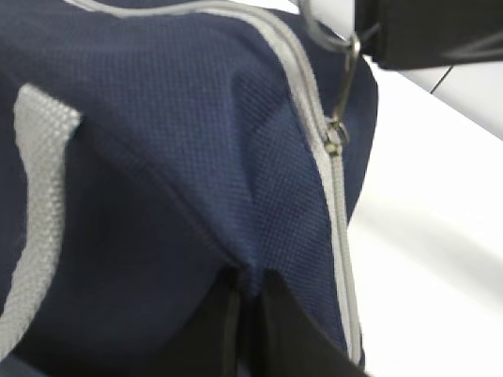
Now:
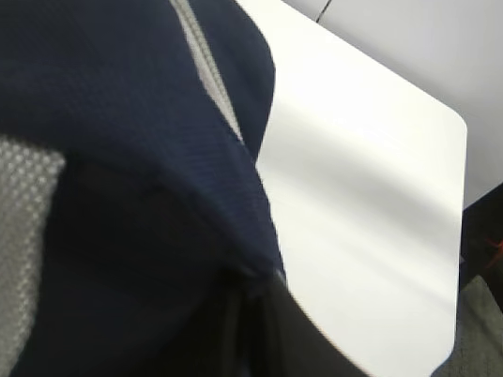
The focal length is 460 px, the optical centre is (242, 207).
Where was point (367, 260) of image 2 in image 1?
[476, 336]
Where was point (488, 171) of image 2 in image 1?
out of view
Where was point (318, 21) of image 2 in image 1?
[433, 92]
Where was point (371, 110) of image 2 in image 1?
[483, 180]
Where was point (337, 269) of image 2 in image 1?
[443, 342]
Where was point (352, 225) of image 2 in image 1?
[460, 297]
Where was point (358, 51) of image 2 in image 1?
[470, 120]
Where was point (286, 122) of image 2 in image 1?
[394, 186]
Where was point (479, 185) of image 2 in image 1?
out of view
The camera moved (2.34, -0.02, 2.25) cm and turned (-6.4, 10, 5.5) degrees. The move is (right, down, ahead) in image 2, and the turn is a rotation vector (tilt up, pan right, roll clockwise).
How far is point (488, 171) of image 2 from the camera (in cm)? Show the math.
Same point in image 1: out of view, so can't triangulate
Estimated depth ≈ 77.3 cm
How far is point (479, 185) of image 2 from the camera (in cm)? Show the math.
Same point in image 1: out of view, so can't triangulate
Estimated depth ≈ 79.6 cm
